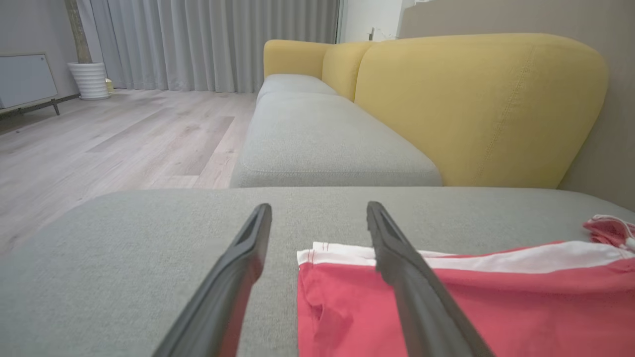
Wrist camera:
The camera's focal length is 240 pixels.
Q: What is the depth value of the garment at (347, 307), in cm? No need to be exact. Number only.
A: 21
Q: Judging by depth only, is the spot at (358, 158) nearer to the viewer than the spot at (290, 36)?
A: Yes
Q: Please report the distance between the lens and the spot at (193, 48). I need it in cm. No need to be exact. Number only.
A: 313
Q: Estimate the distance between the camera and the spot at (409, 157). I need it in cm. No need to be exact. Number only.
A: 66
